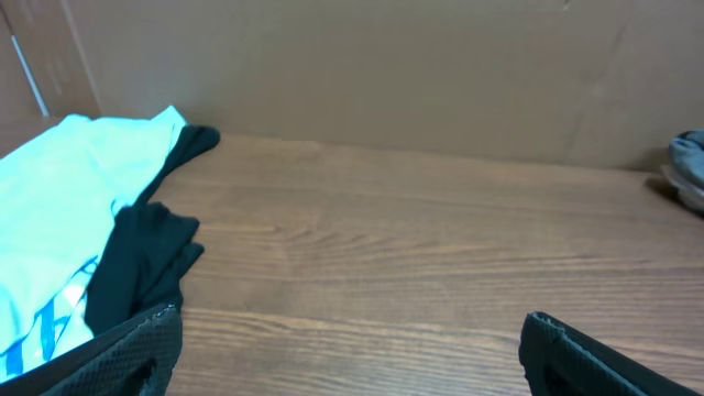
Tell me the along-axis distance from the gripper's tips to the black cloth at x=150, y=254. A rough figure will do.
189mm
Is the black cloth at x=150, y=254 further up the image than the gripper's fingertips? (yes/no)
yes
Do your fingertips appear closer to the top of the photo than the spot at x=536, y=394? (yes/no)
yes
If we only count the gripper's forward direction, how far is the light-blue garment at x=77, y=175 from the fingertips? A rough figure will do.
288mm
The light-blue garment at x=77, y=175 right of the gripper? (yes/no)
no
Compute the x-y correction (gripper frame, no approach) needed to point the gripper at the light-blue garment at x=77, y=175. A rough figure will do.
left by 302mm / down by 75mm
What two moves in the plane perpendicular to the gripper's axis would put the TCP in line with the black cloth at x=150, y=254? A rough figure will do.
left by 179mm / down by 110mm
